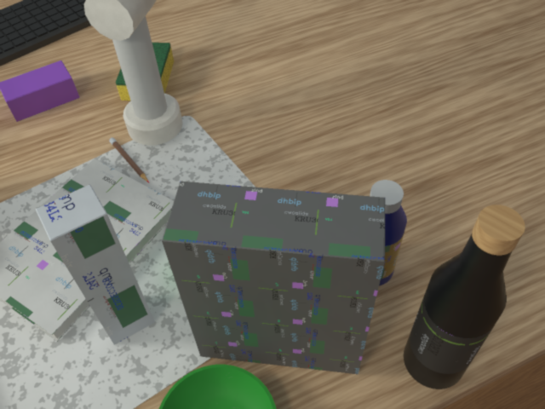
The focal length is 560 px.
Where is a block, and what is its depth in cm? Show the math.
Location: (38, 90)
Edges: (6, 102), (71, 77)
Apparent span = sqrt((71 - 6)^2 + (102 - 77)^2) = 70 px
Physical span: about 9.3 cm
Depth = focal length * physical span / apparent span = 560 * 9.3 / 70 = 74.4 cm
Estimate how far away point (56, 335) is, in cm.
57.5
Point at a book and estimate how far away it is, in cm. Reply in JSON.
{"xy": [42, 268], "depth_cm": 61.3}
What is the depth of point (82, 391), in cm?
54.4
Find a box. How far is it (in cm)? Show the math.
Location: (96, 262)
Edges: (73, 277), (123, 252)
Apparent span = sqrt((123 - 73)^2 + (277 - 252)^2) = 56 px
Physical span: about 4.5 cm
Depth = focal length * physical span / apparent span = 560 * 4.5 / 56 = 45.0 cm
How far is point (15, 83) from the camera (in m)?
0.78
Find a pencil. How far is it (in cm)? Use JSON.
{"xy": [128, 158], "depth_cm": 72.5}
